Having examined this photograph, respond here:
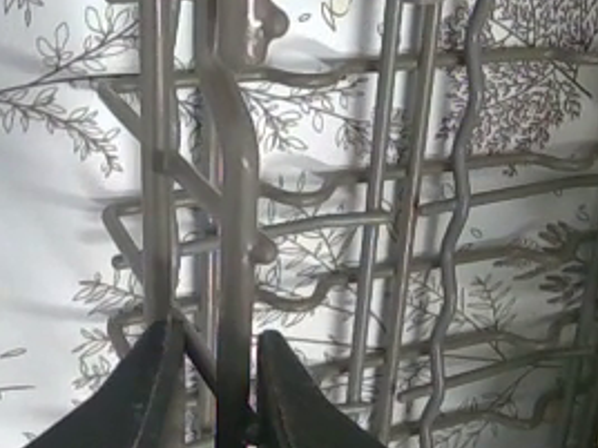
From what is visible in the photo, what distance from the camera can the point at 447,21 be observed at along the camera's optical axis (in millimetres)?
223

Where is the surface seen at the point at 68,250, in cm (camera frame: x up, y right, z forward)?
(-0.6, -5.3, 19.9)

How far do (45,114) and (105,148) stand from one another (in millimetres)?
16

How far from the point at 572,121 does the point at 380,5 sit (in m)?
0.076

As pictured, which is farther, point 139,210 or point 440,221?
point 440,221

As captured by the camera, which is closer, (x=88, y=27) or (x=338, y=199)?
(x=88, y=27)

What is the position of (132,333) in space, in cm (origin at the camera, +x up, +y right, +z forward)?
(-2.7, -4.1, 21.4)

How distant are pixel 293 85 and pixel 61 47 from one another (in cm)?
5.6

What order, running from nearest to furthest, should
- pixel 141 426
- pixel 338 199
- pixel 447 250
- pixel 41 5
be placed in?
pixel 141 426
pixel 41 5
pixel 338 199
pixel 447 250

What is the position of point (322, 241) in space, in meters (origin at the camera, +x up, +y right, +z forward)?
(-0.005, 0.006, 0.230)

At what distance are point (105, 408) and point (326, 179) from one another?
0.427ft

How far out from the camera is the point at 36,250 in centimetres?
19.5

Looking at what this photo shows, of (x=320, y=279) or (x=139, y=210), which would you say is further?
(x=320, y=279)

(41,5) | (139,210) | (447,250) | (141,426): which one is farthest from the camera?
(447,250)

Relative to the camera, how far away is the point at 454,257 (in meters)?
0.253

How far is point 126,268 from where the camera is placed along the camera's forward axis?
0.679 feet

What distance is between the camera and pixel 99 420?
98 mm

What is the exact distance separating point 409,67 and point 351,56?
0.055 ft

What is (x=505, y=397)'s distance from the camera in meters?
0.287

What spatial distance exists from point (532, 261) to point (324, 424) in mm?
183

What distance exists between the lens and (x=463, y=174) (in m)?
0.242

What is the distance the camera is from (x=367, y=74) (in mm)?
218

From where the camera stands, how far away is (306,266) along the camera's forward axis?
231 millimetres
